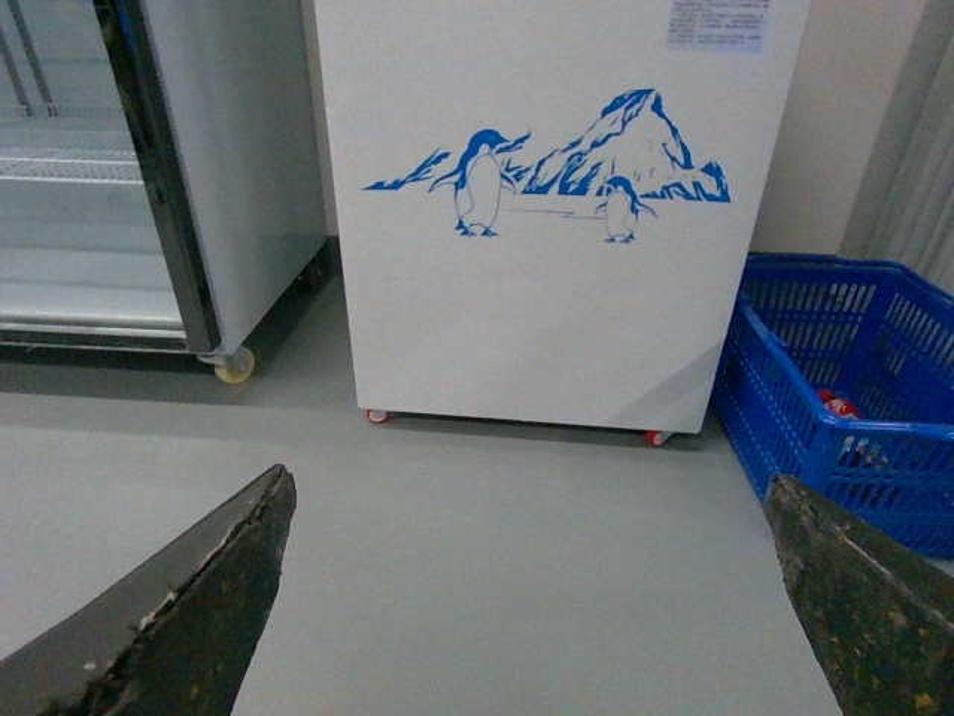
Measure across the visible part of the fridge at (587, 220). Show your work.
True size ≈ 49.4 cm
Opposite edges: (339, 220), (755, 220)
Size in pixels = 755 − 339 = 416 px
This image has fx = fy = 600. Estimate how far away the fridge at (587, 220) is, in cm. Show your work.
Distance from the camera = focal length × true size / size in pixels = 600 × 49.4 / 416 = 71.2 cm
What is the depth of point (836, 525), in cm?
8.2
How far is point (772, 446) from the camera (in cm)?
73.7
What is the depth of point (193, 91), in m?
0.723
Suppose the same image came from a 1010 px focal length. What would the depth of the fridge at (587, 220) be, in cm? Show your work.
Distance from the camera = focal length × true size / size in pixels = 1010 × 49.4 / 416 = 119.9 cm
